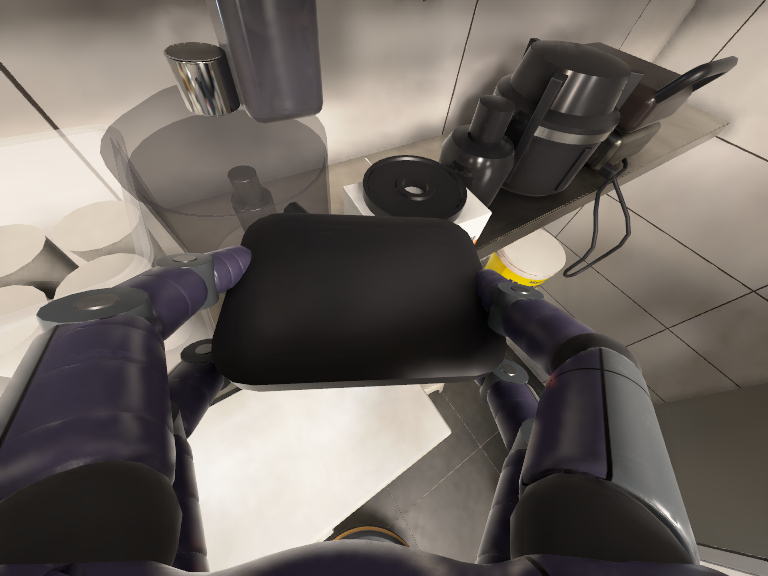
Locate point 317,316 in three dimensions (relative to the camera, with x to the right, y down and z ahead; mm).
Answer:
(-29, 13, 119)

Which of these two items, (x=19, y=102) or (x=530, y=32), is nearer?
(x=19, y=102)

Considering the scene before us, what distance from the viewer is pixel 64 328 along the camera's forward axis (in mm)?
61

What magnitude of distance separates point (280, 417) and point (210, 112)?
93.5cm

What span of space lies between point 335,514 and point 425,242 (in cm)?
95.3

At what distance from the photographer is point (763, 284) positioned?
2.901 feet

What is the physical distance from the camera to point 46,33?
0.249 metres

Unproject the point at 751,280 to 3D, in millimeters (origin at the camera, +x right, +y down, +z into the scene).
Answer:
(1230, -25, 902)

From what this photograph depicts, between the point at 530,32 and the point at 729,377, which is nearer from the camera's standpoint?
the point at 530,32

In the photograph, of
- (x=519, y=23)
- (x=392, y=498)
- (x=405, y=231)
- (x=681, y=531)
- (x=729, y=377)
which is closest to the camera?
(x=681, y=531)

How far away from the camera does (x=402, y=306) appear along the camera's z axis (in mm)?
127

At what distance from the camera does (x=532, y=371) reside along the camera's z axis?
77.49 inches

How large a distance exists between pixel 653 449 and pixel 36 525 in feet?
0.288

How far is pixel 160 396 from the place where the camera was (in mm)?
54

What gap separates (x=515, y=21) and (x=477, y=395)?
1866 millimetres

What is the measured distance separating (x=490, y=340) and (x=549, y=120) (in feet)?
1.444

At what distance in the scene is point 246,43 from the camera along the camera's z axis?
18.5 cm

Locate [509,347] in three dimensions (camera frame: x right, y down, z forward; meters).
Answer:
(0.961, 0.456, 2.065)

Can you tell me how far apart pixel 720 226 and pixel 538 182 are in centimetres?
96.3

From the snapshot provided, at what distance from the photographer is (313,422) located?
3.002ft

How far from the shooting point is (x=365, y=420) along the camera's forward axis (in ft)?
3.060

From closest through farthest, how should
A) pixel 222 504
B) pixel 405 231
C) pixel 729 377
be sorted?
pixel 405 231, pixel 222 504, pixel 729 377

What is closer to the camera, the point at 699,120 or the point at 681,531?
the point at 681,531
